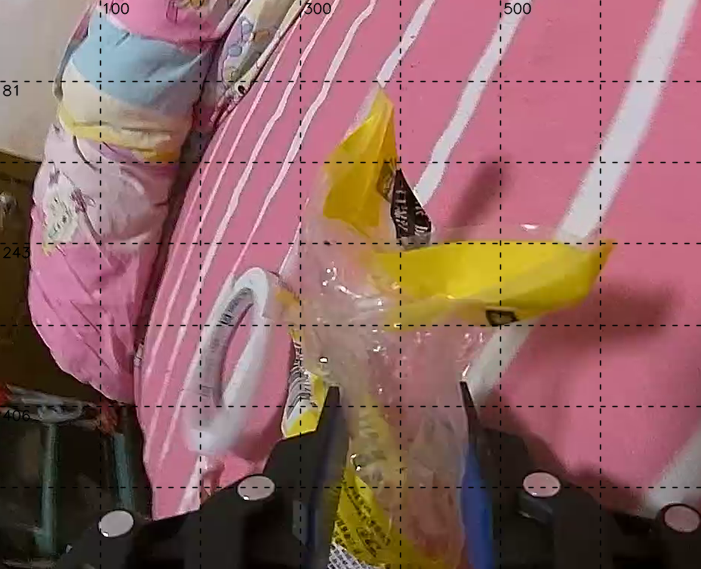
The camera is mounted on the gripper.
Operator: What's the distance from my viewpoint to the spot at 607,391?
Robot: around 4in
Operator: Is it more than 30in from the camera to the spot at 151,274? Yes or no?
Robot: no
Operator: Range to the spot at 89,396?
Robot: around 65in
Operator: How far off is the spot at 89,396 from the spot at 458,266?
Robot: around 77in
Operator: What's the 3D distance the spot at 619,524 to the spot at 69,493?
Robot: around 65in
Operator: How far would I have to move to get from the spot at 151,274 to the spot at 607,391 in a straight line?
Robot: around 21in
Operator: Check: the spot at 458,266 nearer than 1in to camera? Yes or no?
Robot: no
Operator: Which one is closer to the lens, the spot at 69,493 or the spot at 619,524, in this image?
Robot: the spot at 619,524
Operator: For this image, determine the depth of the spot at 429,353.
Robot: around 4in
